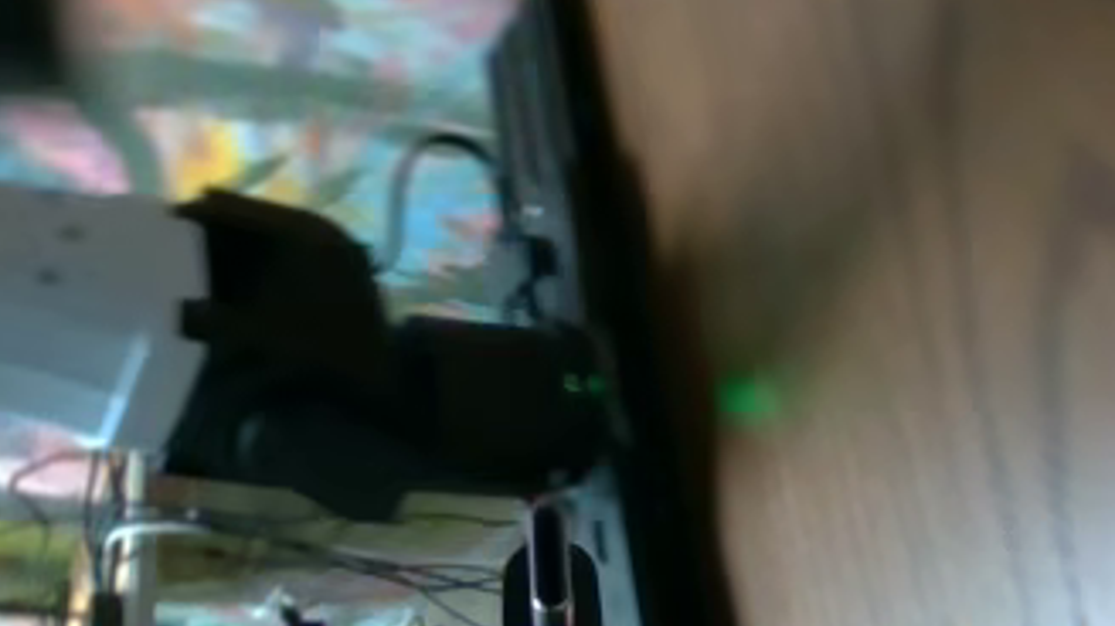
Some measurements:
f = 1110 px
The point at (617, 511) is 2.3 centimeters above the work surface.
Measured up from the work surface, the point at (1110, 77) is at 0.0 centimeters.
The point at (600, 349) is 2.2 centimeters above the work surface.
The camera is 22.2 centimeters above the work surface.
